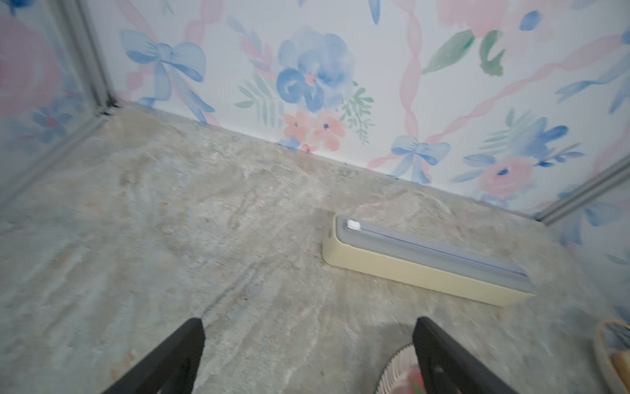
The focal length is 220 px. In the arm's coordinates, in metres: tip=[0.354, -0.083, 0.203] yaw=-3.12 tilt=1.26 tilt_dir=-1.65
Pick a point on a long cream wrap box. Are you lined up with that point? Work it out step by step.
Long cream wrap box: at (426, 261)
Where the gripper would land if lowered straight down: (254, 386)
Offset right in the picture ≈ 0.219 m
Offset up in the picture ≈ 0.135 m
Picture right, in the arm's axes = (cos(yaw), sin(yaw)) = (cos(-3.12), sin(-3.12)) = (-1.000, -0.022)
Picture up, in the arm's axes = (-sin(yaw), cos(yaw)) = (0.022, -1.000)
Move = offset right × picture right + offset up × picture up = 0.219 × (-1.000, -0.022) + 0.135 × (0.022, -1.000) = (-0.216, -0.140) m
Target = tip + move = (0.354, -0.083) + (-0.216, -0.140) = (0.138, -0.223) m
Distance to move = √((-0.216)² + (-0.140)²) = 0.257 m
Lined up (within 0.02 m)? 0.257 ≥ 0.02, so no
